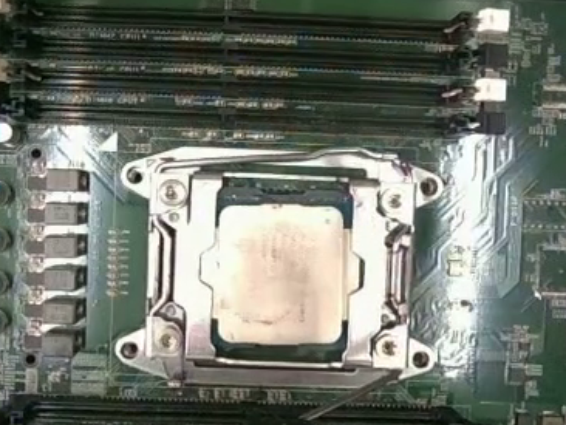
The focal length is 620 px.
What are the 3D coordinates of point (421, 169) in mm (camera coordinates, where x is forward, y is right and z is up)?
(203, 45, 14)

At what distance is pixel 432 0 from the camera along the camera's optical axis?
20.0cm

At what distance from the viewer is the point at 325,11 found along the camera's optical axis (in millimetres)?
197

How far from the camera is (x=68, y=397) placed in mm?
194

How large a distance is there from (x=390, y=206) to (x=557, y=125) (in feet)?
0.21

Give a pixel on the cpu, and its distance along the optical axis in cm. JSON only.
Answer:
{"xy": [279, 274], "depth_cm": 19.2}

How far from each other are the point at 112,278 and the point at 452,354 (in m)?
0.11

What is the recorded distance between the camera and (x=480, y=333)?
0.678 ft

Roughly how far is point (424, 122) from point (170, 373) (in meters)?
0.12

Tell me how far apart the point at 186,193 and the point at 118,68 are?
0.05 meters

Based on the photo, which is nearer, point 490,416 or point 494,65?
point 494,65

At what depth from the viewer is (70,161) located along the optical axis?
194 millimetres

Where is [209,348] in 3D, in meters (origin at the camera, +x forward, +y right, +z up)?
(0.191, -0.023, -0.043)

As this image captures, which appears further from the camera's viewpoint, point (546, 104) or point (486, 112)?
point (546, 104)

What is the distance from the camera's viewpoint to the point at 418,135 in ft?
0.66

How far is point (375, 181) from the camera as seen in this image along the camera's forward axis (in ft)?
0.65

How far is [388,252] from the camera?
0.20m
